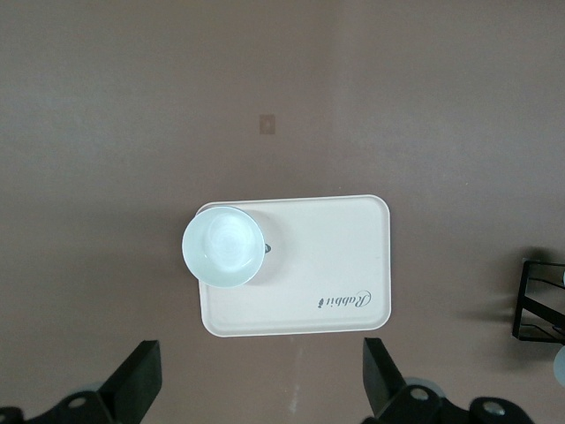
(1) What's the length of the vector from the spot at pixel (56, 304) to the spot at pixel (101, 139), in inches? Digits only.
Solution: 11.1
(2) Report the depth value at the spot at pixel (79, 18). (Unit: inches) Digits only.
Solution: 20.2
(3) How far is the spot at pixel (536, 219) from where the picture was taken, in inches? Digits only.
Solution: 21.3
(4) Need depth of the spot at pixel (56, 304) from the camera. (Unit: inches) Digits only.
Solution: 22.1
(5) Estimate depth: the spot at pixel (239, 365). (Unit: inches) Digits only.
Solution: 22.5
